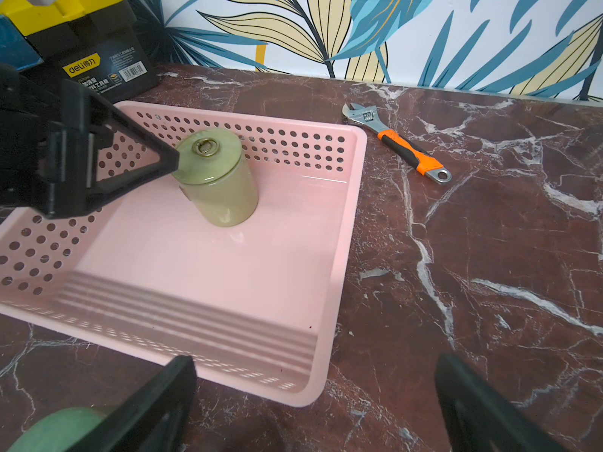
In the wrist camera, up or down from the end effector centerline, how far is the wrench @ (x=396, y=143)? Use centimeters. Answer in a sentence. The wrench @ (x=396, y=143) is 1.8 cm up.
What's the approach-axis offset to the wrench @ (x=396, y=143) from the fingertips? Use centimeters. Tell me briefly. Around 32.0 cm to go.
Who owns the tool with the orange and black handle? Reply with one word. Unknown
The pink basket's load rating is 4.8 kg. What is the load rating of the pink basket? 4.8 kg
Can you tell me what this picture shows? A pink plastic basket with a green cylindrical container inside sits on a dark red-brown marbled surface, with an adjustable wrench nearby and black gripper parts in view.
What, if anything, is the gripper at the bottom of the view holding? Nothing between its fingers
